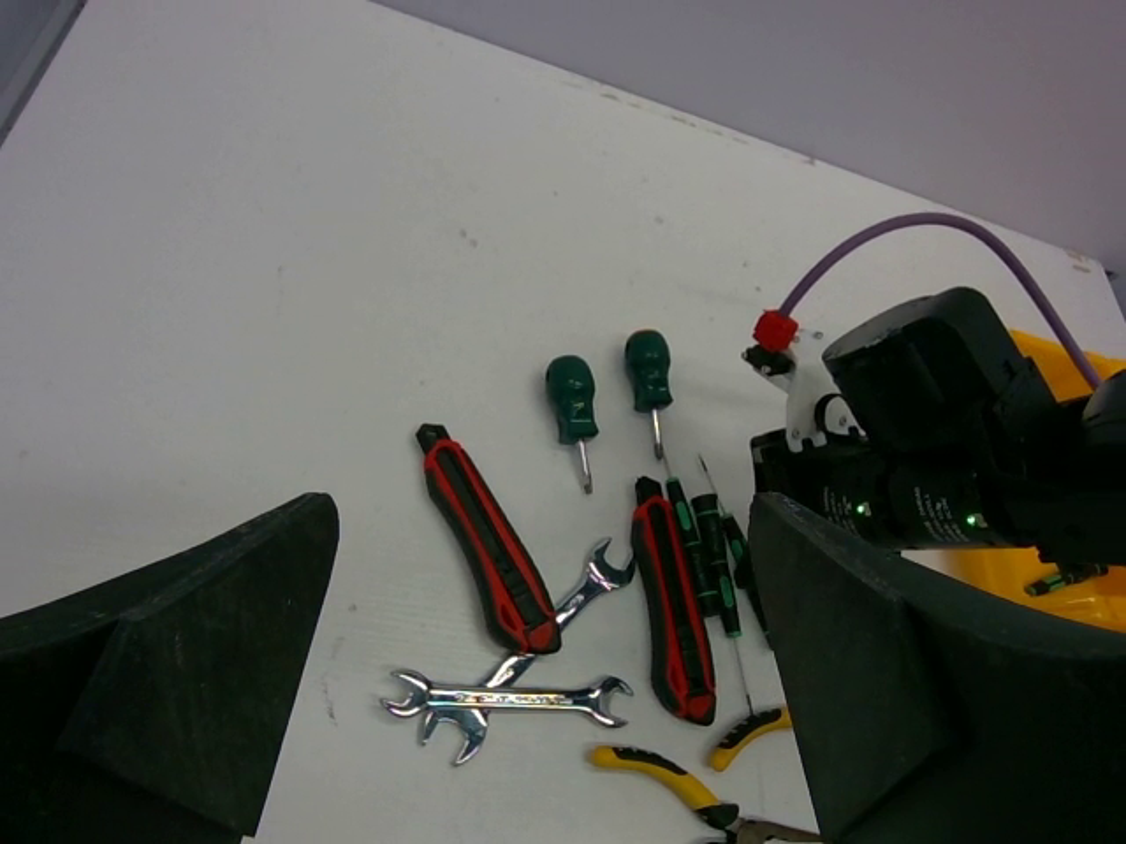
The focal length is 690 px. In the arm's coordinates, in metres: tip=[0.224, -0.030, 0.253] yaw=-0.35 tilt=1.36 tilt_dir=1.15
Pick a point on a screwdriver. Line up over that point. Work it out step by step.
Screwdriver: pixel (569, 377)
Spot straight below the gripper: (396, 666)
Gap right in the picture ≈ 0.091 m
Gap up in the picture ≈ 0.188 m
Picture right, in the arm's axes = (cos(yaw), sin(yaw)) = (cos(-0.35), sin(-0.35)) = (0.939, -0.343)
Picture up, in the arm's axes = (-sin(yaw), cos(yaw)) = (0.343, 0.939)
Move = gap right × picture right + gap up × picture up = 0.091 × (0.939, -0.343) + 0.188 × (0.343, 0.939) = (0.150, 0.145) m
New position = tip + move = (0.224, -0.030) + (0.150, 0.145) = (0.374, 0.115) m
Length of the move = √(0.150² + 0.145²) = 0.209 m
Lined up already (within 0.02 m)? 0.209 ≥ 0.02, so no
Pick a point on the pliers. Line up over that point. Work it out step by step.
Pliers: pixel (722, 816)
Spot straight below the gripper: (396, 666)
Gap right in the picture ≈ 0.193 m
Gap up in the picture ≈ -0.076 m
Picture right, in the arm's axes = (cos(yaw), sin(yaw)) = (cos(-0.35), sin(-0.35)) = (0.939, -0.343)
Picture up, in the arm's axes = (-sin(yaw), cos(yaw)) = (0.343, 0.939)
Move = gap right × picture right + gap up × picture up = 0.193 × (0.939, -0.343) + (-0.076) × (0.343, 0.939) = (0.155, -0.138) m
New position = tip + move = (0.224, -0.030) + (0.155, -0.138) = (0.379, -0.168) m
Length of the move = √(0.155² + (-0.138)²) = 0.208 m
Lined up already (within 0.02 m)? 0.208 ≥ 0.02, so no
